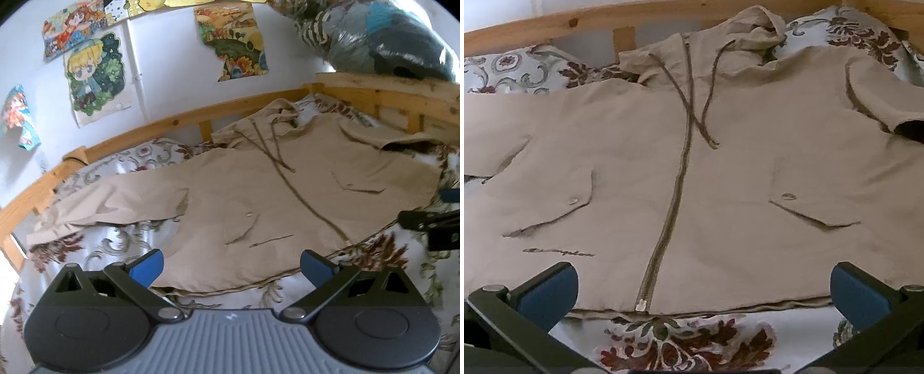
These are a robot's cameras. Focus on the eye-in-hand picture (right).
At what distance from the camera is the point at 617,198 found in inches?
17.37

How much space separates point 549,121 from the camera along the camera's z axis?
62.0cm

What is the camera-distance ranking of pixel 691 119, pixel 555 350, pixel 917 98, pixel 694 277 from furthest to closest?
pixel 691 119 > pixel 917 98 > pixel 694 277 > pixel 555 350

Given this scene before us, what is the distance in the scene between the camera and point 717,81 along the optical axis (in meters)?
0.617

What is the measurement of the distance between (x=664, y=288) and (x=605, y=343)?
0.194 ft

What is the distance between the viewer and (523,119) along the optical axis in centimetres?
60.7

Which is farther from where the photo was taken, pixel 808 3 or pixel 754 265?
pixel 808 3

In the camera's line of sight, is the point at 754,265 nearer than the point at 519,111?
Yes

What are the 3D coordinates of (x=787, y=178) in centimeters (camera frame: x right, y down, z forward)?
(10.4, -0.9, 42.9)

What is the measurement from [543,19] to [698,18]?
33.8 cm

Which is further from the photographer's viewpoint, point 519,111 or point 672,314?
point 519,111

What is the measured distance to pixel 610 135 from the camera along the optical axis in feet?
1.904

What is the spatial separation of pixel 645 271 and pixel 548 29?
2.210ft

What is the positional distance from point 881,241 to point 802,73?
36.8 centimetres

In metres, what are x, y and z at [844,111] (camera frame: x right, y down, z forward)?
(0.196, -0.098, 0.479)

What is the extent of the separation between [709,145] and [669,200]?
0.447 ft

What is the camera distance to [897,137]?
14.61 inches

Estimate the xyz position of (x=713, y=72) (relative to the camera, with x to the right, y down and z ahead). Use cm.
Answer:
(3.1, -18.8, 62.1)

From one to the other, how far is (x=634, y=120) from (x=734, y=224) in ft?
0.982

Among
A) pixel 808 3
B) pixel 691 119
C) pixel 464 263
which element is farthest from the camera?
pixel 808 3

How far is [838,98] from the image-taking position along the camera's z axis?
1.668 ft

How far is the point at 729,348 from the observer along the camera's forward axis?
248 mm

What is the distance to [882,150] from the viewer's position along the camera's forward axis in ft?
1.253
